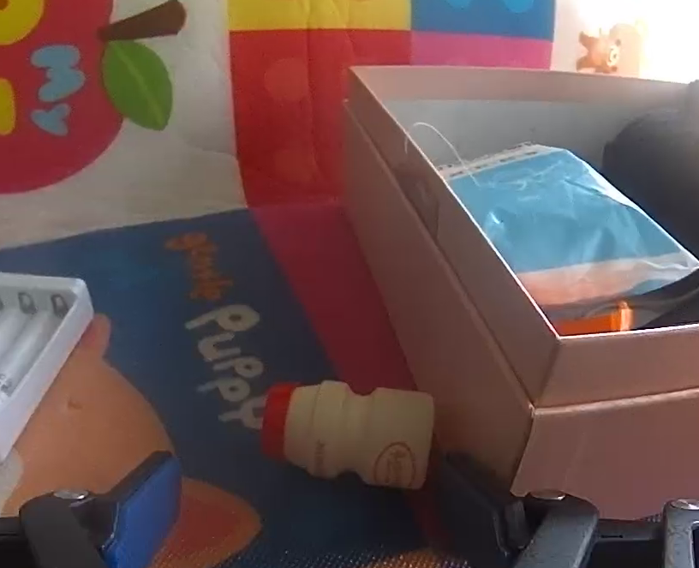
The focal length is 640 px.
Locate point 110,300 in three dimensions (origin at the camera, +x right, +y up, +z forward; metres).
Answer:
(-0.092, -0.006, 0.236)

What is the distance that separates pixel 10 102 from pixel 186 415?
18.1cm

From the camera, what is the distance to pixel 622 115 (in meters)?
0.297

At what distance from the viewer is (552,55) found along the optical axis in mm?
364

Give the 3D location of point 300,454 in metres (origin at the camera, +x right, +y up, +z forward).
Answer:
(-0.013, -0.044, 0.163)

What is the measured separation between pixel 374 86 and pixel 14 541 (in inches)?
8.89

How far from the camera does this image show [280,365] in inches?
8.25

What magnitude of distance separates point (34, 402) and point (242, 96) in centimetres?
18.3

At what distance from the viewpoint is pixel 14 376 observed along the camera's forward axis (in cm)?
18.0

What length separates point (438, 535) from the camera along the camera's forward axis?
15.6cm

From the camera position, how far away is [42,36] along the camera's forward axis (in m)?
0.260

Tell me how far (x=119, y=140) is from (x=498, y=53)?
0.708ft

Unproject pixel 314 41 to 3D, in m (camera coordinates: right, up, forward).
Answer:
(-0.016, 0.123, 0.309)

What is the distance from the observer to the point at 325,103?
31.9 cm

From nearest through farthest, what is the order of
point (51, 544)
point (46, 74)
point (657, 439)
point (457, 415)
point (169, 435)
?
point (51, 544)
point (657, 439)
point (457, 415)
point (169, 435)
point (46, 74)

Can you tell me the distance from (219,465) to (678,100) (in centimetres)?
28.8

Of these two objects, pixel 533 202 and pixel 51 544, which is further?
pixel 533 202

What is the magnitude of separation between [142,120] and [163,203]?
0.137ft

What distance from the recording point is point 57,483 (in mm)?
162

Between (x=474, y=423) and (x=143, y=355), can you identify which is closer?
(x=474, y=423)

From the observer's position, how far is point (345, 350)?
217 mm

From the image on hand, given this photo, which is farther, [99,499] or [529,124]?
[529,124]

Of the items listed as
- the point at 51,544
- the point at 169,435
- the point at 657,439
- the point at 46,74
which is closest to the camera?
the point at 51,544
